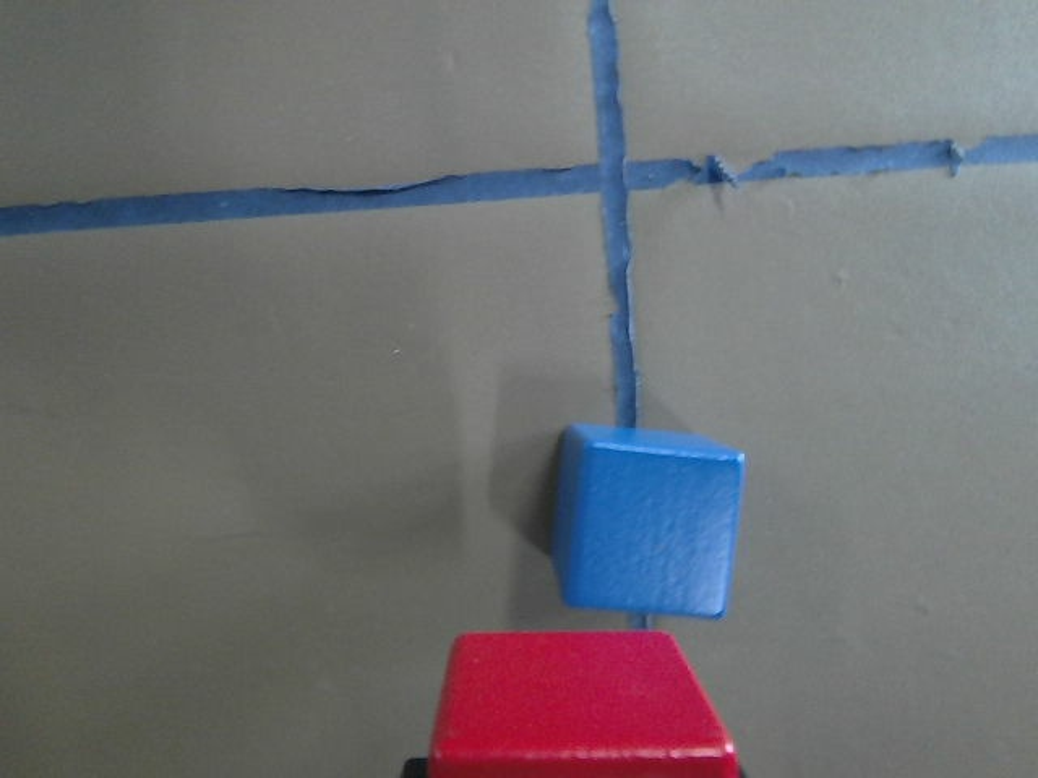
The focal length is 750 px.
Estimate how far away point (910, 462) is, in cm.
27.9
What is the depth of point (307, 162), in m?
0.259
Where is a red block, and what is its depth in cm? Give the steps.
Position in the image: (536, 704)
Endpoints: (440, 704), (711, 704)
Size in the image = 711 - 440 = 271 px
Real size ≈ 5.0 cm
Depth = focal length · real size / size in the image = 750 · 5.0 / 271 = 13.8 cm
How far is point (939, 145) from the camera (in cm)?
27.3
